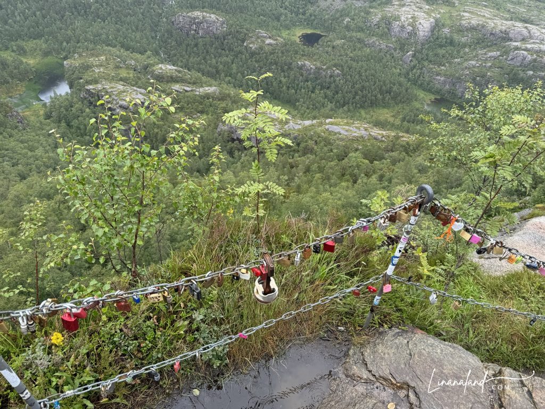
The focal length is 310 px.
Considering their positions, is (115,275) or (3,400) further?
(115,275)

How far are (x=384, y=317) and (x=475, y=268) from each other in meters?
4.01

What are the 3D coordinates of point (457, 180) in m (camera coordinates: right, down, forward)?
(18.40, -2.41, 30.52)

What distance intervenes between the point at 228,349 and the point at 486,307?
3545mm

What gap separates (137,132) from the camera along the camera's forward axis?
180 inches

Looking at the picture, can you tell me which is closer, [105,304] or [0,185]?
[105,304]

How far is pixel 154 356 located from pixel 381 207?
3.72m

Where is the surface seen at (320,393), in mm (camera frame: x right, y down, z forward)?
(513, 2032, 3303)

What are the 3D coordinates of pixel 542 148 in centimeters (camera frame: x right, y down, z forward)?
(356, -74, 405)

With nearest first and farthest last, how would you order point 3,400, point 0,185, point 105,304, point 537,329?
point 3,400 < point 105,304 < point 537,329 < point 0,185

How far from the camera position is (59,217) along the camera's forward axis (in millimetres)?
46469

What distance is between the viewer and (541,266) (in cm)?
355

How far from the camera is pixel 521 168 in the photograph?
4.12m

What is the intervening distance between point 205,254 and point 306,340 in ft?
5.93

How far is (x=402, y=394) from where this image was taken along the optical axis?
10.4 feet

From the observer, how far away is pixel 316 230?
5.14 m

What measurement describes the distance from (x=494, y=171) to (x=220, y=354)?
166 inches

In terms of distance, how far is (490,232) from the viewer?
14.0ft

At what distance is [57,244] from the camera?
15.9ft

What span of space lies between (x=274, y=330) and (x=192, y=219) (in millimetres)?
3164

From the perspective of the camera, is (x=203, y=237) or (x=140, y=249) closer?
(x=203, y=237)

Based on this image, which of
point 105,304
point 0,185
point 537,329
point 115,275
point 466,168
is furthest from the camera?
point 0,185

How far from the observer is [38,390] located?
2.86 m
